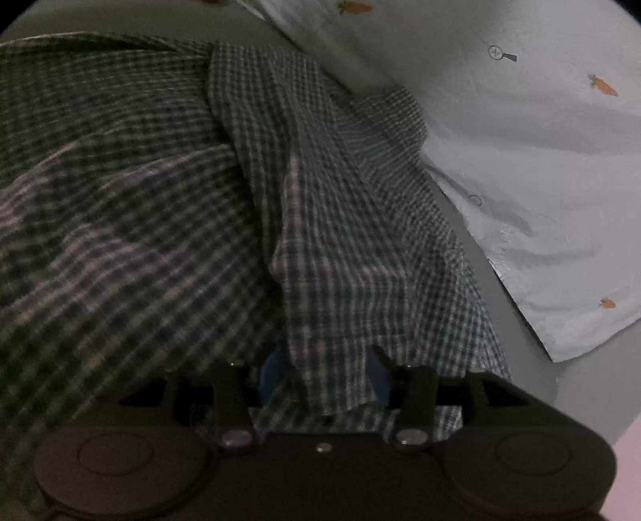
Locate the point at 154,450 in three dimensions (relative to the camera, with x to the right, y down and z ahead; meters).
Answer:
(-0.035, 0.035, 0.045)

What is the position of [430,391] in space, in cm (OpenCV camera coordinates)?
(2.9, 3.3, 7.7)

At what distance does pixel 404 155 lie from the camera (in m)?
0.491

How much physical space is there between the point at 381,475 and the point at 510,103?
0.554m

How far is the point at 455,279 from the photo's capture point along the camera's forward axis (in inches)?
14.22

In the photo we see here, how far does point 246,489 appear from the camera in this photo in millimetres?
40

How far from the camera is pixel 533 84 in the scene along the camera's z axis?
33.2 cm

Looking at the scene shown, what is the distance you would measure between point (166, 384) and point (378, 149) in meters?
0.440

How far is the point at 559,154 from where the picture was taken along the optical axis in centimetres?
37.2

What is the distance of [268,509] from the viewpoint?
0.118ft

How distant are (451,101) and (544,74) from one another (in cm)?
18.9

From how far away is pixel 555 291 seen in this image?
19.55 inches

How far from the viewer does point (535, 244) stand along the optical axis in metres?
0.478

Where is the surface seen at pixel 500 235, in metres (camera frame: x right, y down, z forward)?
(0.340, -0.080, 0.509)

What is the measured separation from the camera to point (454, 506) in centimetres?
3.5

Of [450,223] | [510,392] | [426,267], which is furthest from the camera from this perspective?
[450,223]

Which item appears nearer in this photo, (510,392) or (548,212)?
(510,392)

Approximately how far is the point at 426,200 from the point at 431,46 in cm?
28.4

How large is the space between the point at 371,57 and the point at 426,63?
10.2 cm

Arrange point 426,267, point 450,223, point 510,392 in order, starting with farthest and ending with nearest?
point 450,223 → point 426,267 → point 510,392

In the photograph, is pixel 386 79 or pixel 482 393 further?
pixel 386 79

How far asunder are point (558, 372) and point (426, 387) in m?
0.767

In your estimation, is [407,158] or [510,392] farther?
[407,158]
